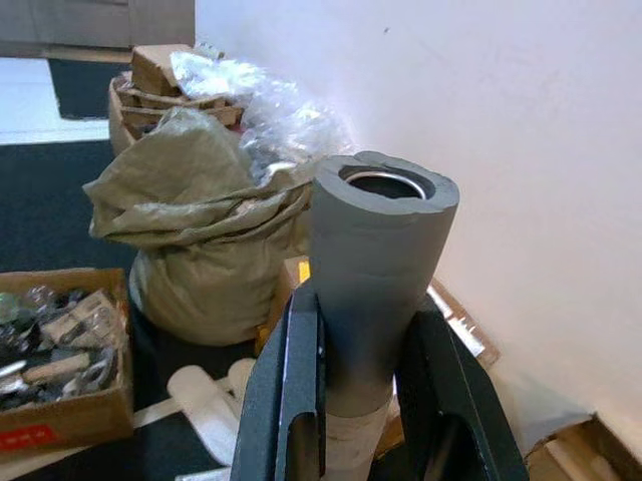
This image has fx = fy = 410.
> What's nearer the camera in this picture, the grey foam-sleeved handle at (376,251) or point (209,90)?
grey foam-sleeved handle at (376,251)
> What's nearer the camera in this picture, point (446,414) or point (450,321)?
point (446,414)
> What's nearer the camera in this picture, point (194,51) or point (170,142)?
point (170,142)
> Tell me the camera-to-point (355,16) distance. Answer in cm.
93.6
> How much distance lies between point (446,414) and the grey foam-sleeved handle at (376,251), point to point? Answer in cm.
2.9
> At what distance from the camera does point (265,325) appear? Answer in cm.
96.1
